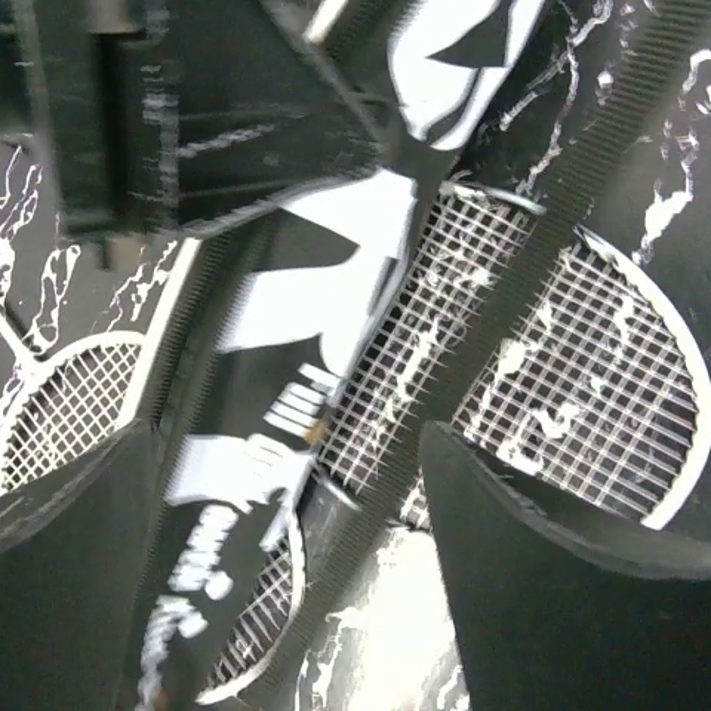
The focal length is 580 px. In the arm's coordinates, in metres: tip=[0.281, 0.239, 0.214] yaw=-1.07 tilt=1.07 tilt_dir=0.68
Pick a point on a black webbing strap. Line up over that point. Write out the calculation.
Black webbing strap: at (579, 174)
Going straight down, the gripper lands at: (400, 452)
Error right in the picture: about 0.108 m
Error up in the picture: about 0.152 m
Picture right, in the arm's axes = (cos(yaw), sin(yaw)) = (cos(-1.07), sin(-1.07)) = (0.480, -0.877)
Picture up, in the arm's axes = (-sin(yaw), cos(yaw)) = (0.877, 0.480)
Move = error right * picture right + error up * picture up = 0.108 * (0.480, -0.877) + 0.152 * (0.877, 0.480) = (0.185, -0.022) m
New position = tip + move = (0.281, 0.239) + (0.185, -0.022) = (0.466, 0.217) m
Length of the move = sqrt(0.185^2 + (-0.022)^2) = 0.186 m
Lined up before moving (within 0.02 m)? 0.186 >= 0.02, so no
